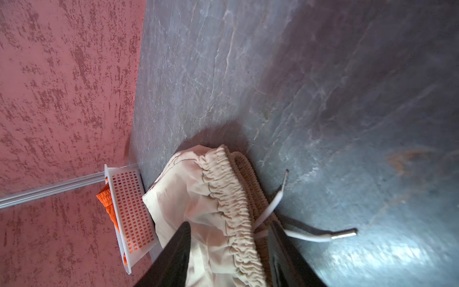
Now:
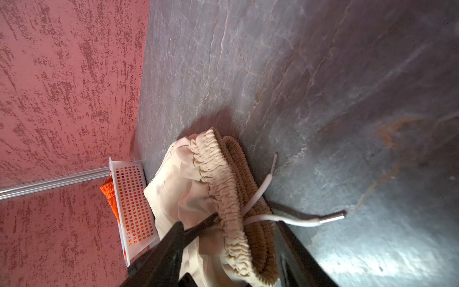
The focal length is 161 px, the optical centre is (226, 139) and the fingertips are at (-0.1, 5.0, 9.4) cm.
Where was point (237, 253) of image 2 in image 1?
[250, 271]
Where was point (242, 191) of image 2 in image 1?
[252, 206]
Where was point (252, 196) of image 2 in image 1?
[263, 212]
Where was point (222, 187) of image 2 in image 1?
[233, 204]
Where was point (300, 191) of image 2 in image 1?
[312, 208]
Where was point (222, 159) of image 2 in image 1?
[233, 177]
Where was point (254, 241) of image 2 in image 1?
[264, 254]
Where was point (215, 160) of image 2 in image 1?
[225, 178]
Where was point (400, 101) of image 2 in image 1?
[411, 133]
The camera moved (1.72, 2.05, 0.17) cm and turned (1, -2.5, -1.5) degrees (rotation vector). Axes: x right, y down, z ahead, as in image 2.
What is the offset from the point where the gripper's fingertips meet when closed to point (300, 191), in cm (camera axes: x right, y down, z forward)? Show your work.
In image 1: (312, 208)
Lens distortion: small
With the camera's turn undone = (312, 208) rotated by (-1, 2.5, 1.5) degrees = (320, 216)
Parallax in y = 216 - 191 = 25 px
Pixels from centre = 216 - 139 = 77 px
Depth = (focal length * move down - pixels from centre * move ahead) / parallax = (161 * 2.05 - 77 * 0.17) / 25 = (330.05 - 13.09) / 25 = 316.96 / 25 = 12.7 cm
Right of the camera ~ 5.8 cm
Down from the camera ~ 3.8 cm
Offset = (right, down, depth) - fingertips = (5.8, 3.8, 12.7) - (-0.1, 5.0, 9.4) = (5.9, -1.2, 3.3) cm
Would closing now pinch that exact spot? no
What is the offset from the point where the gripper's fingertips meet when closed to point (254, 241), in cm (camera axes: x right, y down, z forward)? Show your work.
In image 1: (264, 254)
Lens distortion: small
With the camera's turn undone = (264, 254) rotated by (-1, 2.5, 1.5) degrees = (269, 261)
Parallax in y = 261 - 241 = 20 px
Pixels from centre = 261 - 139 = 122 px
Depth = (focal length * move down - pixels from centre * move ahead) / parallax = (161 * 2.05 - 122 * 0.17) / 20 = (330.05 - 20.74) / 20 = 309.31 / 20 = 15.5 cm
Right of the camera ~ 2.6 cm
Down from the camera ~ 9.2 cm
Offset = (right, down, depth) - fingertips = (2.6, 9.2, 15.5) - (-0.1, 5.0, 9.4) = (2.7, 4.2, 6.1) cm
Would closing now pinch that exact spot? no
